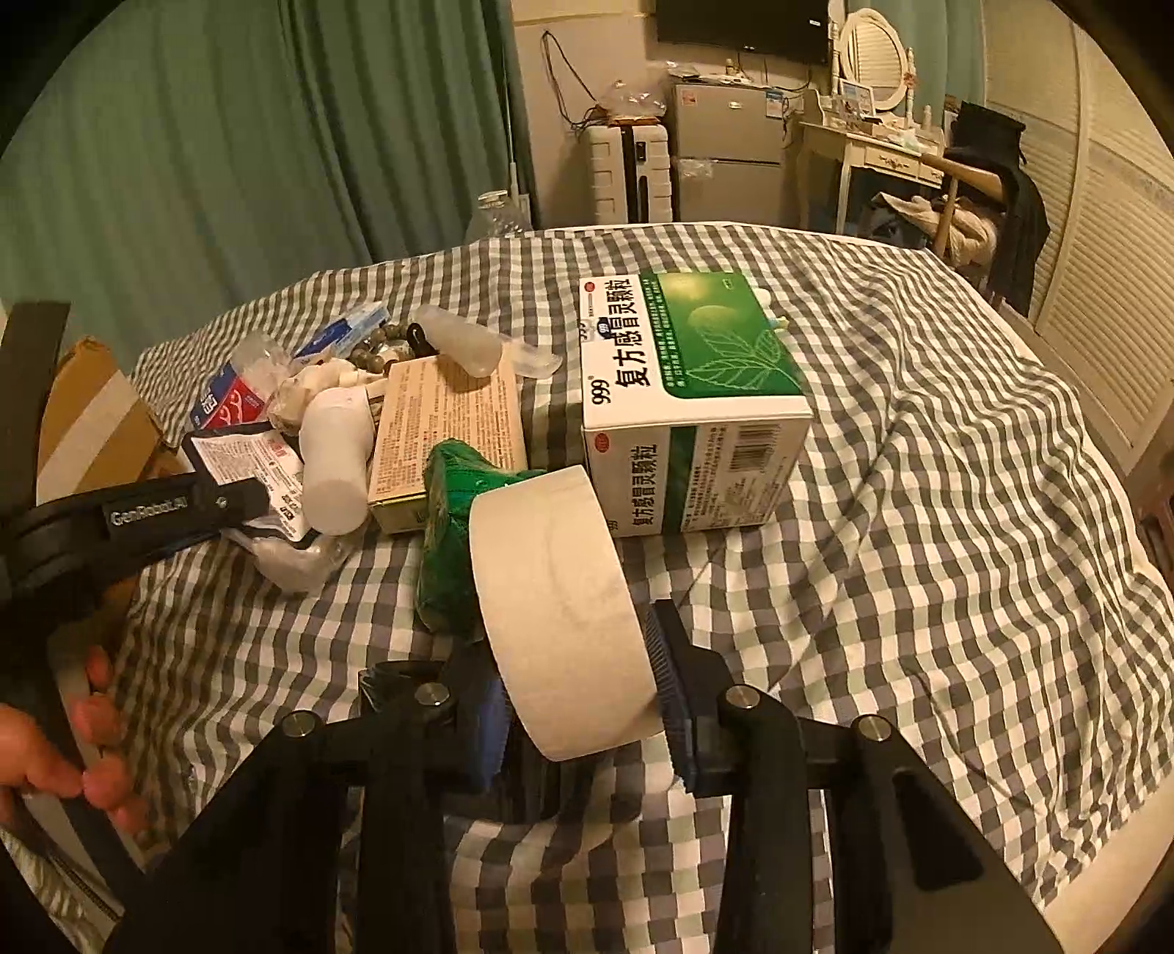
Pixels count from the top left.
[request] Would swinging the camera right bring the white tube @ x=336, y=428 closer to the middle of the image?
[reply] no
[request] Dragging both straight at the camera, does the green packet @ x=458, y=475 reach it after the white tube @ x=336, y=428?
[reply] no
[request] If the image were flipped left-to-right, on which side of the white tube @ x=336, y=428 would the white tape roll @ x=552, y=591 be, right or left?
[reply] left
